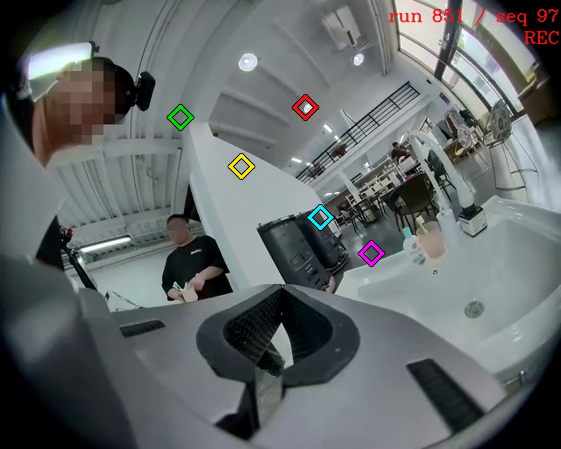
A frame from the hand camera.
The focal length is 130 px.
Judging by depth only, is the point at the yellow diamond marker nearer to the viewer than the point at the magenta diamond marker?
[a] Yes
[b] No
[b]
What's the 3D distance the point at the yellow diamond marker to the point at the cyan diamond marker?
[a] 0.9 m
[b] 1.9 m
[b]
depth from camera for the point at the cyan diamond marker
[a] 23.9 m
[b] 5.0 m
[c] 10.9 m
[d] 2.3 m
[d]
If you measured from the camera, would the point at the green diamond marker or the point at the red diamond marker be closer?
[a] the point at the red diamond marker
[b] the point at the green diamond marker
[b]
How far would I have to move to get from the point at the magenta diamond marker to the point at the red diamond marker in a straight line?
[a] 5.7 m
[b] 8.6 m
[a]
